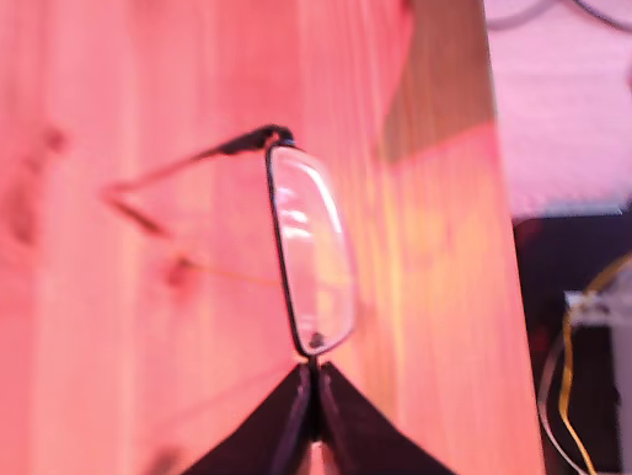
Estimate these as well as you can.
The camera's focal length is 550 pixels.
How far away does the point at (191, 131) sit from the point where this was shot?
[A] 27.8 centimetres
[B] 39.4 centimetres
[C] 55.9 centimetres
[A]
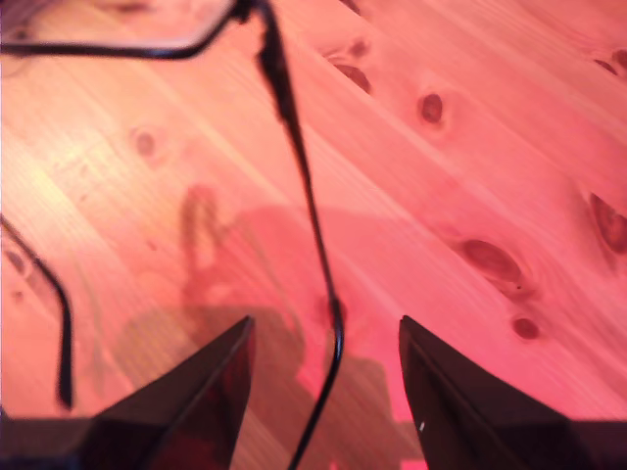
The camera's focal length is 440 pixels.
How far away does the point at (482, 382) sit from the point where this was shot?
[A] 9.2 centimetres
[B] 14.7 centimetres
[A]
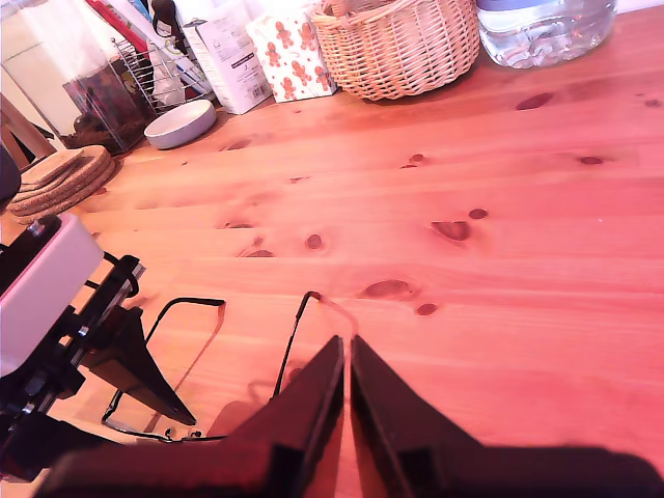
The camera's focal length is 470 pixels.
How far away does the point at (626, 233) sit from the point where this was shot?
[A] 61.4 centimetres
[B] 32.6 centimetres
[B]
